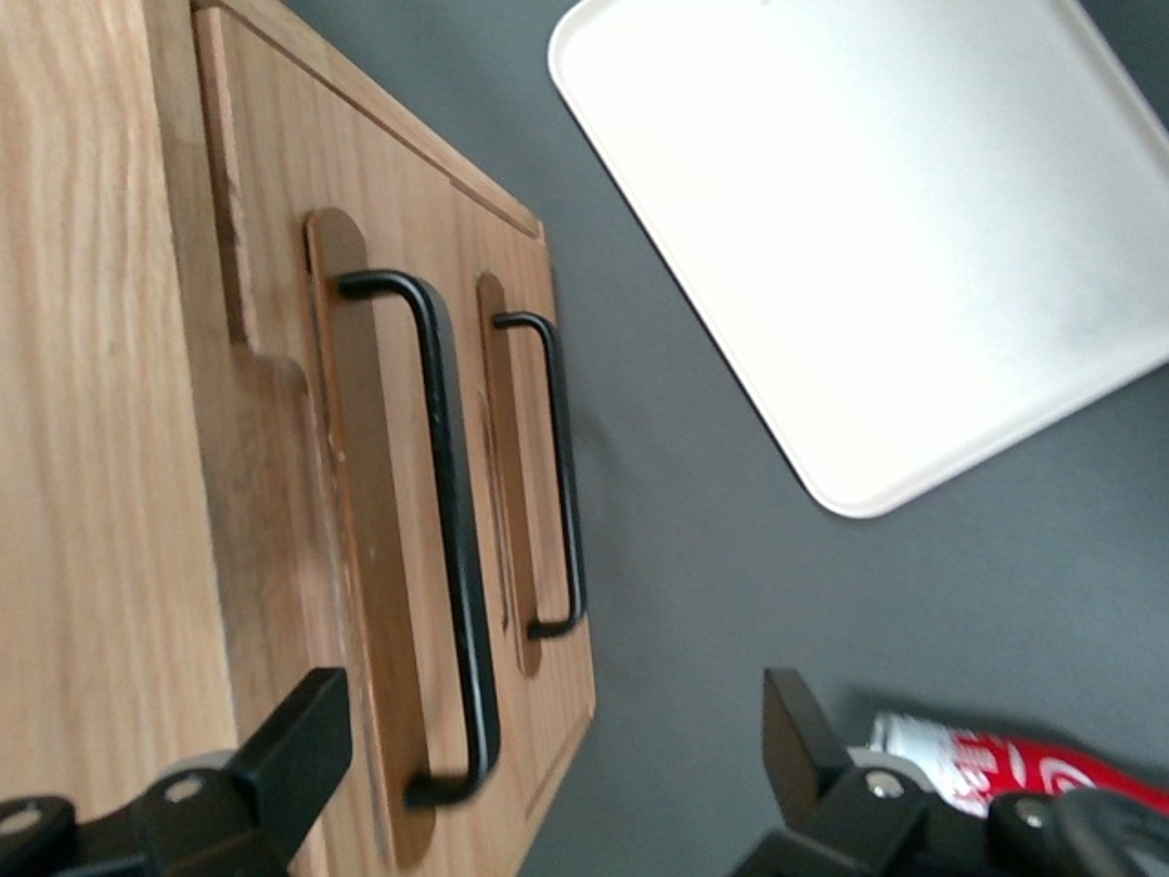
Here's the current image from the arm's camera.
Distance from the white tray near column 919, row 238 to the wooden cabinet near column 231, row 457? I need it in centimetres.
40.0 centimeters
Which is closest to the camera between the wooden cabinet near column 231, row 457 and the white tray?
the wooden cabinet
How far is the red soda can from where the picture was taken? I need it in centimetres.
40.7 centimeters
